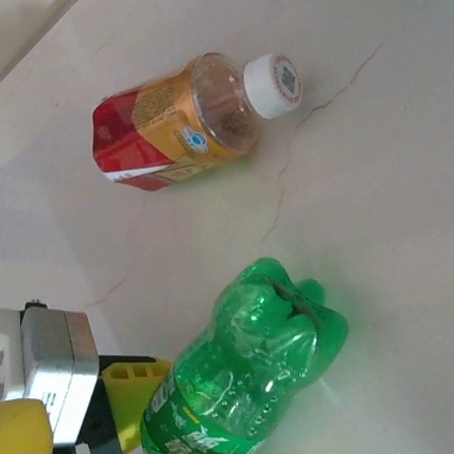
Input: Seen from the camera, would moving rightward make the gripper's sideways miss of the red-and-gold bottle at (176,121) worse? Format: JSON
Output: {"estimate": "yes"}
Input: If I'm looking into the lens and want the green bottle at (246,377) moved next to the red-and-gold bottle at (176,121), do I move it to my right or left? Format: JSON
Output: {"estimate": "right"}
